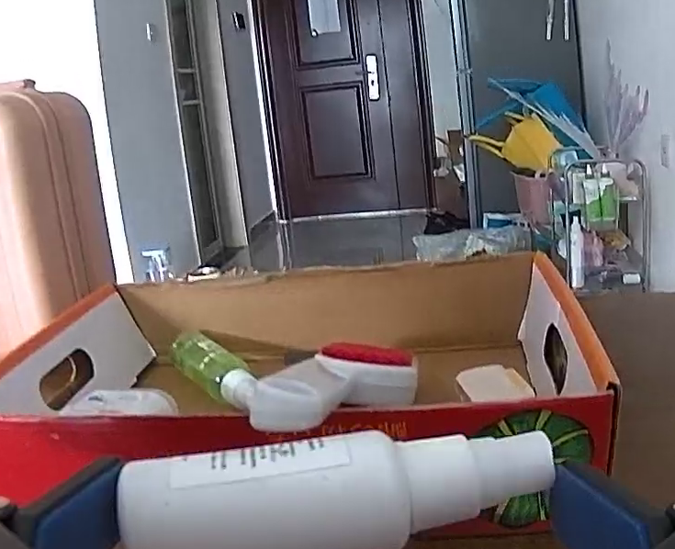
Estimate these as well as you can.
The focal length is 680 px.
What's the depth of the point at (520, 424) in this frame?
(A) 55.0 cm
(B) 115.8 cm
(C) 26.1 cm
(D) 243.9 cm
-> (C)
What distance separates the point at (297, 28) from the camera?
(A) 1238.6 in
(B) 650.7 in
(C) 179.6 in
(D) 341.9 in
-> (C)
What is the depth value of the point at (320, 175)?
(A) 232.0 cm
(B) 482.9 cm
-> (B)
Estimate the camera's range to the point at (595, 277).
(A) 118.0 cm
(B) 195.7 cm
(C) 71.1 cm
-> (B)
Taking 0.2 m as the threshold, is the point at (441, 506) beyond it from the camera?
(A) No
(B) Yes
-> (A)
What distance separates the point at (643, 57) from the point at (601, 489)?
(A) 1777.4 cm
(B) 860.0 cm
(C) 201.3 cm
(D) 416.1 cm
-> (C)
